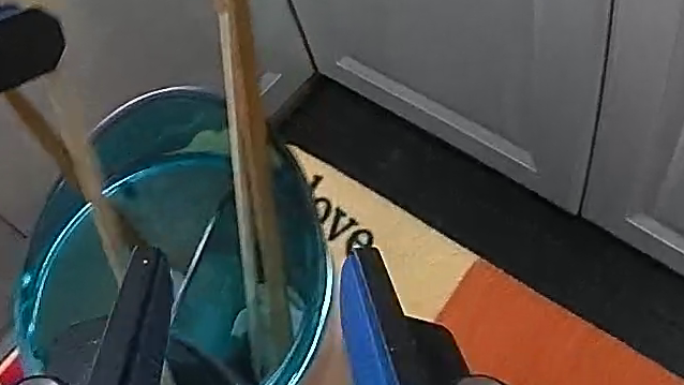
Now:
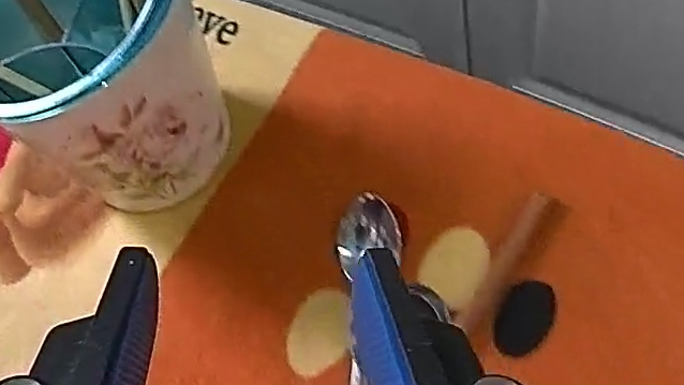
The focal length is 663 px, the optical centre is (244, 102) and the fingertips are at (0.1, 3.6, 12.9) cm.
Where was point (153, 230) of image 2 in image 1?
out of view
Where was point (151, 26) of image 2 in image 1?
[301, 335]
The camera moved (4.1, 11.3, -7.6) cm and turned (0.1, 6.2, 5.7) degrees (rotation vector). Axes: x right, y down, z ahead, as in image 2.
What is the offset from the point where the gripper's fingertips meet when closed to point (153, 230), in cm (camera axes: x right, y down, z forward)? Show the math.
Same point in image 1: out of view, so can't triangulate
Depth by eye ≈ 34.7 cm
Right of the camera = (x - centre x) × depth / focal length = (153 - 244) × 34.7 / 663 = -4.8 cm
Down from the camera = (y - centre y) × depth / focal length = (230 - 102) × 34.7 / 663 = 6.7 cm
From the fingertips = (right, down, depth) - fingertips = (-4.8, 6.7, 34.7) - (0.1, 3.6, 12.9) = (-4.9, 3.1, 21.8) cm
Between the fingers? no
